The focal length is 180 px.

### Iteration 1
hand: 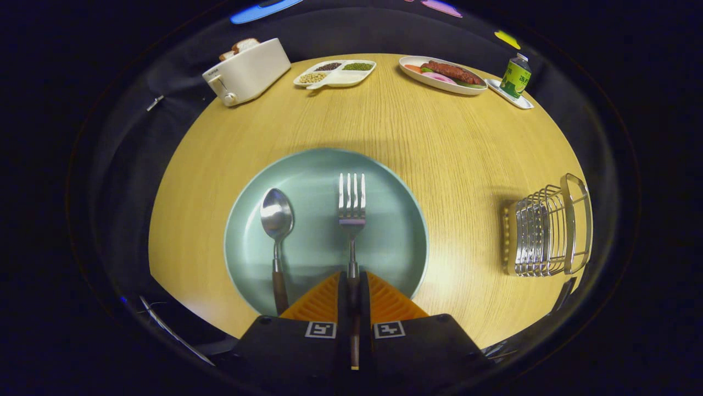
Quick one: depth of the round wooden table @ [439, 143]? Somewhere near 8.0 in.
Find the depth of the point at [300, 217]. 7.1 in or so.
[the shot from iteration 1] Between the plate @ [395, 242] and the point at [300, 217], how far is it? About 3.9 in apart.

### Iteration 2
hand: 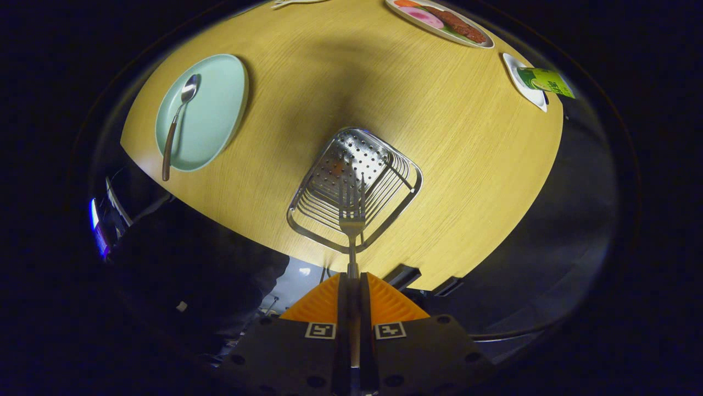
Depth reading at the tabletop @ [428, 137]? Approximately 7.8 in.
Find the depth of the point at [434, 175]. 8.7 in, roughly.
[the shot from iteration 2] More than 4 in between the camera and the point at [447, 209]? Yes
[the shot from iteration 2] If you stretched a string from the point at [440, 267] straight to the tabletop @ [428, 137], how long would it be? Roughly 10.7 in in a straight line.
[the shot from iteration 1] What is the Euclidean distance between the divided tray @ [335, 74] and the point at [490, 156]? I get 13.3 in.
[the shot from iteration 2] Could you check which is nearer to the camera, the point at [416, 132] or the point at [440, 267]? The point at [416, 132], I think.
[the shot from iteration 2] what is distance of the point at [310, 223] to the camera The point at [310, 223] sits about 10.3 in away.
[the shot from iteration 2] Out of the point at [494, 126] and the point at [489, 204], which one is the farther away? I think the point at [489, 204].
